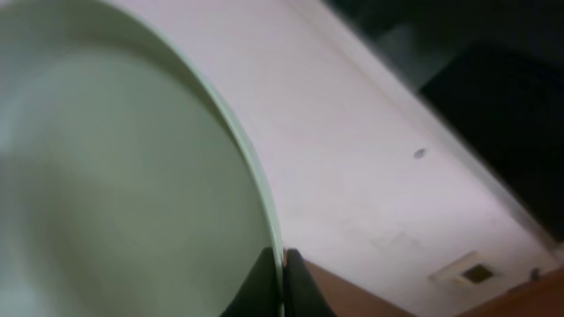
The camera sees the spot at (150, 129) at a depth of 118 mm.
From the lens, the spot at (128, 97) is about 118 mm away.
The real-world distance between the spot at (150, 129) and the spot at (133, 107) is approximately 12 mm.
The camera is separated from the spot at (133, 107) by 119 mm.
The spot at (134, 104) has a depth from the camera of 118 mm.
